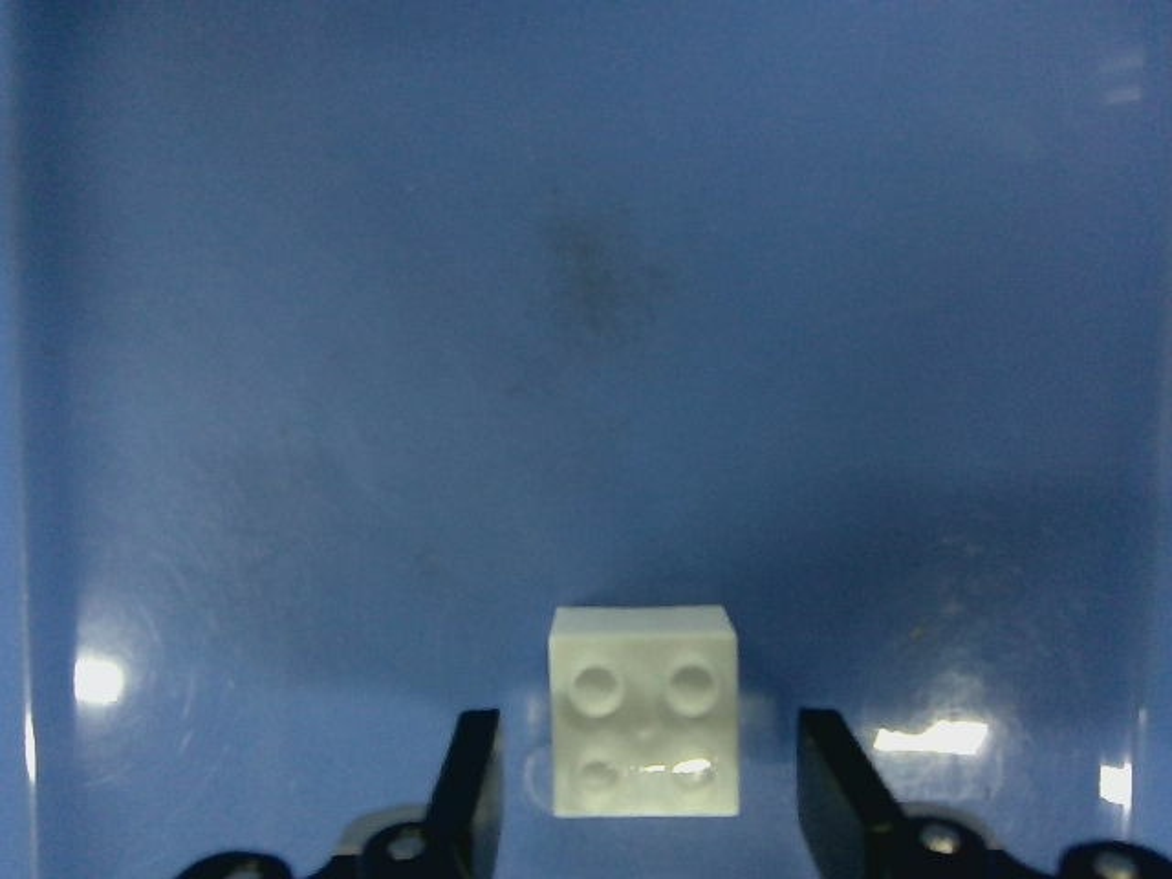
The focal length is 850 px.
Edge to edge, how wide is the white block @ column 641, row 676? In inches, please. 1.3 inches.
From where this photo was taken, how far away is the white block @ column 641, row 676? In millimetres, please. 149 millimetres.
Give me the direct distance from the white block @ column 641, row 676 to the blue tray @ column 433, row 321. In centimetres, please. 7.8 centimetres.
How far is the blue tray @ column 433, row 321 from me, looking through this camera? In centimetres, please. 16.6 centimetres.
